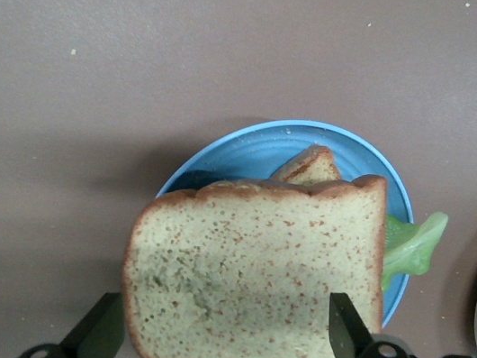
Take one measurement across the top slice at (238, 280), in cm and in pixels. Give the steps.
True size ≈ 13.7 cm
Endpoints: (124, 285), (380, 274)
Size in the image = √((380 − 124)² + (285 − 274)²) = 256 px
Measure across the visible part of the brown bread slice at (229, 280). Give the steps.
True size ≈ 13.7 cm
Endpoints: (123, 285), (379, 274)
Size in the image = √((379 − 123)² + (285 − 274)²) = 256 px
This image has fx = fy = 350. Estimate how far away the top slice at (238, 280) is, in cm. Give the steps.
Distance from the camera = focal length × true size ÷ size in the image = 350 × 13.7 ÷ 256 = 18.7 cm
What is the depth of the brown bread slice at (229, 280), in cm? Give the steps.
Distance from the camera = focal length × true size ÷ size in the image = 350 × 13.7 ÷ 256 = 18.7 cm
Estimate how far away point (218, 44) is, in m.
0.214
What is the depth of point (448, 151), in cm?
28.0
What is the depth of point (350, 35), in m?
0.236
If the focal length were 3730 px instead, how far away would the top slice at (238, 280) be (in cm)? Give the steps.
Distance from the camera = focal length × true size ÷ size in the image = 3730 × 13.7 ÷ 256 = 199.6 cm
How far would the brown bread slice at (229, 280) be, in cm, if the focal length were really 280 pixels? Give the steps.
Distance from the camera = focal length × true size ÷ size in the image = 280 × 13.7 ÷ 256 = 15.0 cm
